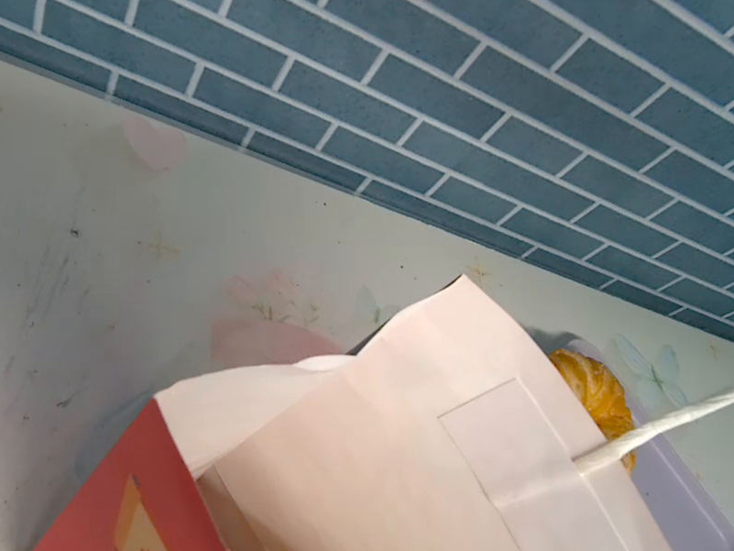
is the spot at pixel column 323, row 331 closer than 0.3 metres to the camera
No

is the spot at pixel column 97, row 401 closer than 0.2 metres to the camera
No

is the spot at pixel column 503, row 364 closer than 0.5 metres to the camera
Yes

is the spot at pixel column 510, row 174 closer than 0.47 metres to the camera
No

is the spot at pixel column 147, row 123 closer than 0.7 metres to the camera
Yes

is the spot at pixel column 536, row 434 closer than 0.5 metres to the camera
Yes

